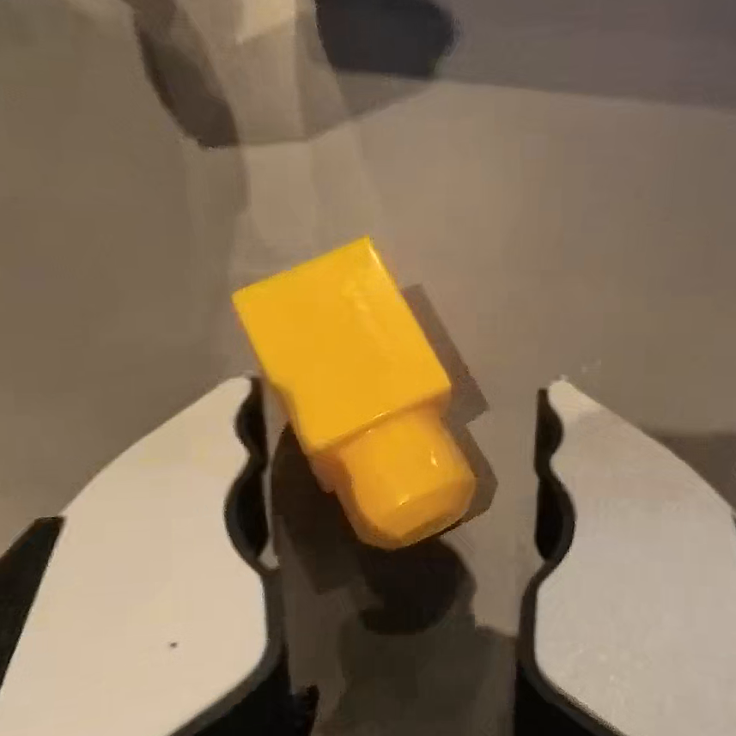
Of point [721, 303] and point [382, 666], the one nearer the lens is point [382, 666].
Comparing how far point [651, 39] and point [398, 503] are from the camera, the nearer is point [398, 503].
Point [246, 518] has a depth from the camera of 0.099 meters.
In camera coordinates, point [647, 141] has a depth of 0.193 meters.
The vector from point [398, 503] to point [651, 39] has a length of 0.164 meters.
